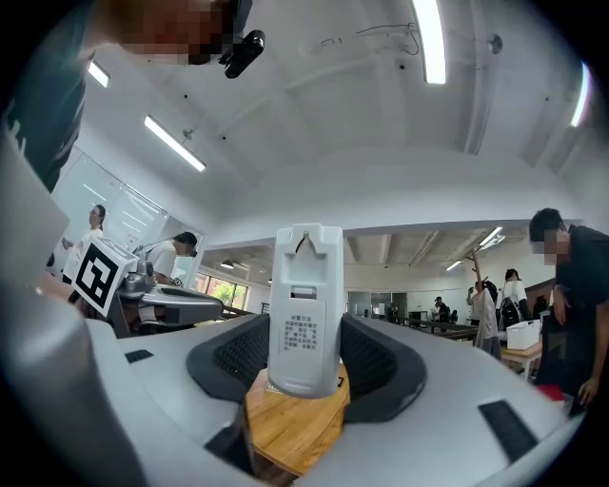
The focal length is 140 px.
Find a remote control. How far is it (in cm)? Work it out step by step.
Position in the image: (305, 320)
Endpoints: (270, 308), (343, 312)
Size in the image = √((343 − 270)² + (312 − 308)²) = 73 px
Actual size ≈ 4.8 cm
Distance from the camera = focal length × actual size / size in the image = 140 × 4.8 / 73 = 9.2 cm
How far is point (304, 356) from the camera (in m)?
0.085
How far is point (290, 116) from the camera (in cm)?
186.2
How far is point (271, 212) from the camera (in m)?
2.520
